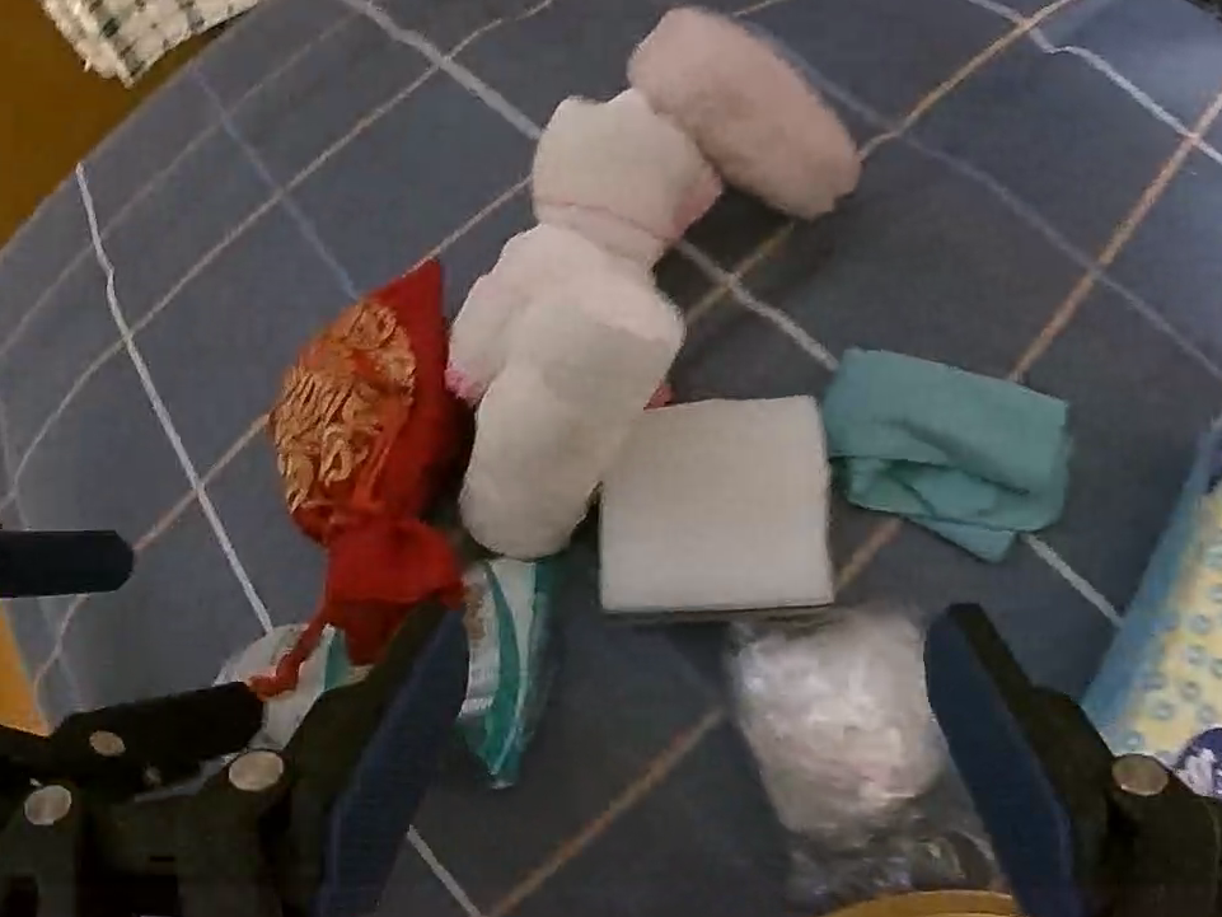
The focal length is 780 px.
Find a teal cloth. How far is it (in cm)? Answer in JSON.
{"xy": [963, 453], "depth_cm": 20.1}
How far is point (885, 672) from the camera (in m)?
0.18
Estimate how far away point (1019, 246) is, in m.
0.24
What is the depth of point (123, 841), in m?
0.06
